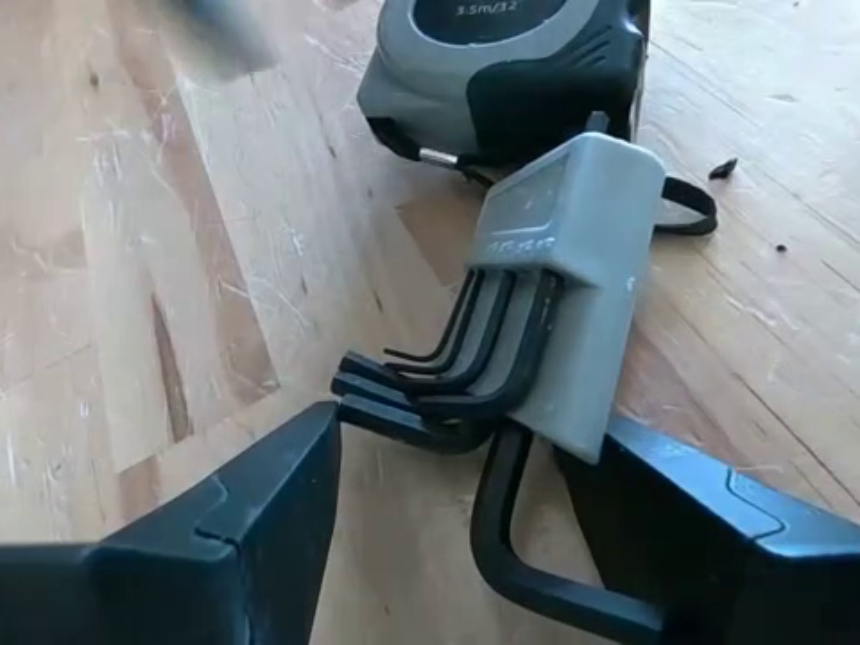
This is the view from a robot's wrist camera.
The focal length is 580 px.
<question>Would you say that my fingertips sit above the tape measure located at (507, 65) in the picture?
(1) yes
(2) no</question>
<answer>(2) no</answer>
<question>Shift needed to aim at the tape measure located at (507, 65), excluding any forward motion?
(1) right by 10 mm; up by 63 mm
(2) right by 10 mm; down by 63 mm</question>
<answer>(1) right by 10 mm; up by 63 mm</answer>
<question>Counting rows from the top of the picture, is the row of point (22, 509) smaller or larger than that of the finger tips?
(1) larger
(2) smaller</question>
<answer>(1) larger</answer>
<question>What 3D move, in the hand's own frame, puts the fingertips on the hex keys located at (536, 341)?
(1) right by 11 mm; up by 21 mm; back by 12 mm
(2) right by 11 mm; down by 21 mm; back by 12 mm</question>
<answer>(1) right by 11 mm; up by 21 mm; back by 12 mm</answer>
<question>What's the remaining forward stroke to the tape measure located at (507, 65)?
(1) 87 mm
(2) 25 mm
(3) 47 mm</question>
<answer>(2) 25 mm</answer>
